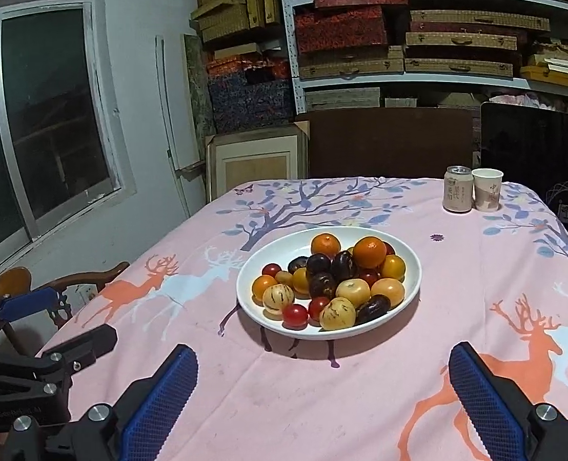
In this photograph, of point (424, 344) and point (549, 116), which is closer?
point (424, 344)

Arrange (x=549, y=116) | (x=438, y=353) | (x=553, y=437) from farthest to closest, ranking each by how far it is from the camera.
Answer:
(x=549, y=116)
(x=438, y=353)
(x=553, y=437)

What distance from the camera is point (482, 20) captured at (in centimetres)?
104.3

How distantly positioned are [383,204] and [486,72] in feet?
3.502

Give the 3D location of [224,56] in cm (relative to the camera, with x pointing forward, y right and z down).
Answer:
(173.8, -39.6, -108.9)

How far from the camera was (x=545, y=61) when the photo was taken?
0.908m

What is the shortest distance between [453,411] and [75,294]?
1.445 m

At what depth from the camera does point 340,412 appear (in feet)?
0.856

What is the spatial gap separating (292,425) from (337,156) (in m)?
1.458

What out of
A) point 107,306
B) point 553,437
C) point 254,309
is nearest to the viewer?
point 553,437

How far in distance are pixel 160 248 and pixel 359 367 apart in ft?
1.639

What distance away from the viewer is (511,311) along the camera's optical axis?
1.010 feet

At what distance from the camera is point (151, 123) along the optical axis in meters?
1.553

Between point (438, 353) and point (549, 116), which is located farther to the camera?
point (549, 116)

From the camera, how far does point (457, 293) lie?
0.375 meters

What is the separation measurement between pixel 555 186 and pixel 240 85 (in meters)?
1.790

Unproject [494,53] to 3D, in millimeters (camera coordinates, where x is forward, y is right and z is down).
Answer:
(1059, 936, -866)

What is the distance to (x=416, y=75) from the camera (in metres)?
1.279

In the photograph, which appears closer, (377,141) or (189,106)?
(377,141)

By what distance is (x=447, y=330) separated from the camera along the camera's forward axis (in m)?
0.321

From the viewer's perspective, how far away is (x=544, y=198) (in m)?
1.085

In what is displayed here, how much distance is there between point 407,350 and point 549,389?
0.561 feet

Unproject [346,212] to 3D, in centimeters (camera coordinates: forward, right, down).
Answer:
(68.3, 13.6, -3.9)
